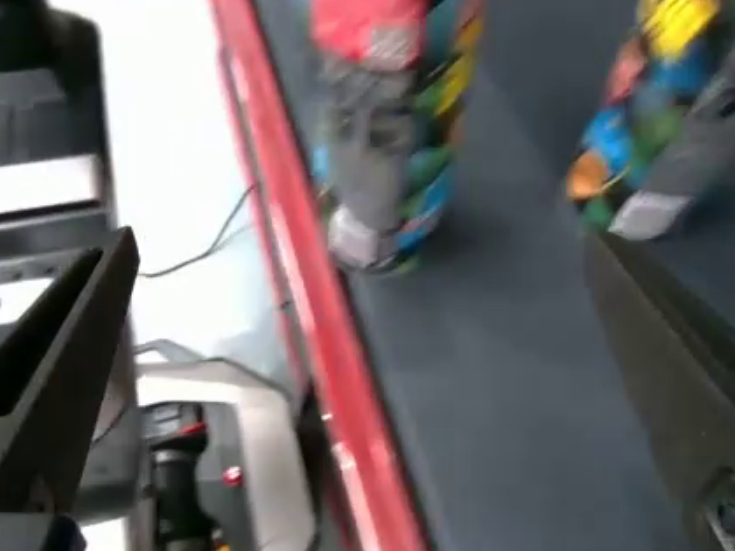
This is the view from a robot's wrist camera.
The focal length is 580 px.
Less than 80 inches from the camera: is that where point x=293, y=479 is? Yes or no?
Yes
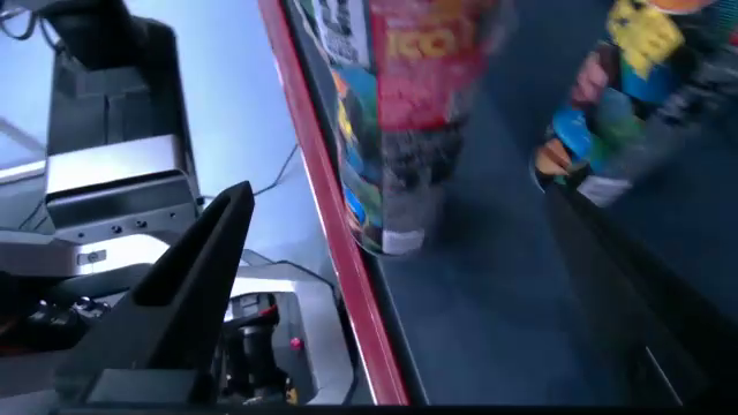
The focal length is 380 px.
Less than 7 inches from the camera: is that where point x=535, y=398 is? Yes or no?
No
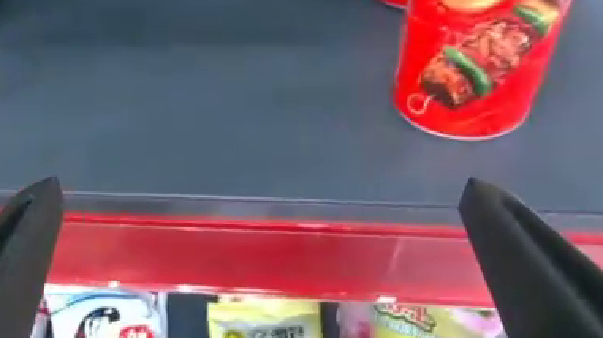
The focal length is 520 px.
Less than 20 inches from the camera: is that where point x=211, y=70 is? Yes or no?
Yes
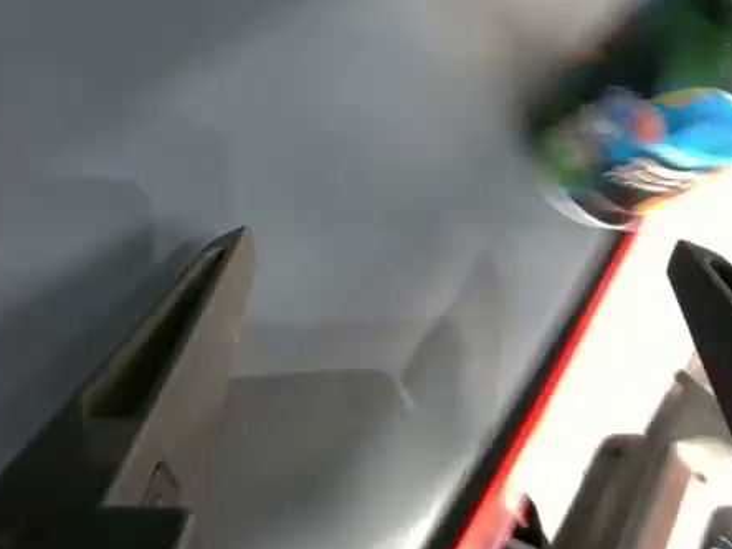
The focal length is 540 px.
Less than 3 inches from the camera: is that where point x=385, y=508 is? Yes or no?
No
